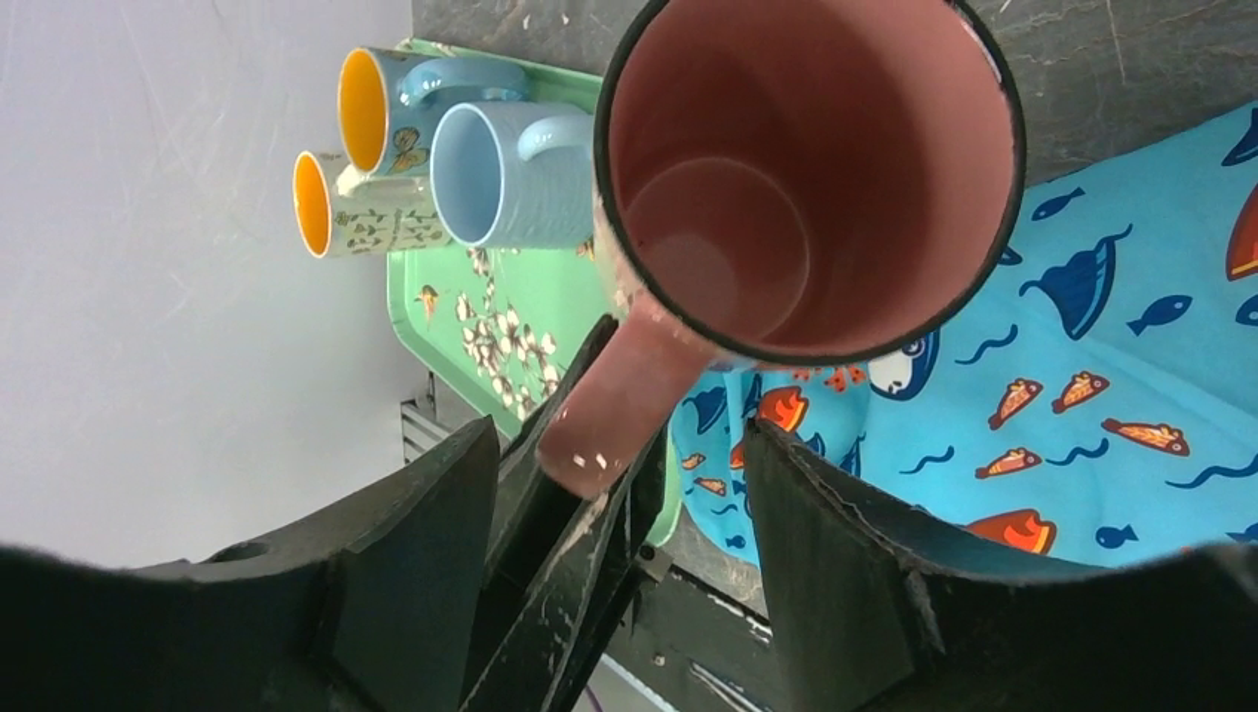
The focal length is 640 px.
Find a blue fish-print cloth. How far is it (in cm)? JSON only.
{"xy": [1059, 416], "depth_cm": 23.4}
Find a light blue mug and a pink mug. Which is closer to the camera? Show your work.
Light blue mug: pixel (512, 174), depth ~ 38.4 cm
Pink mug: pixel (810, 140), depth ~ 17.2 cm
Compare the depths: 17.2 < 38.4
Closer: pink mug
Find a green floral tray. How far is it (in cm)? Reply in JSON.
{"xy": [496, 310], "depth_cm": 57.5}
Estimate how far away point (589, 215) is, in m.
0.434
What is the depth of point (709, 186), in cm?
18.9
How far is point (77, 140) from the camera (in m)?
0.516
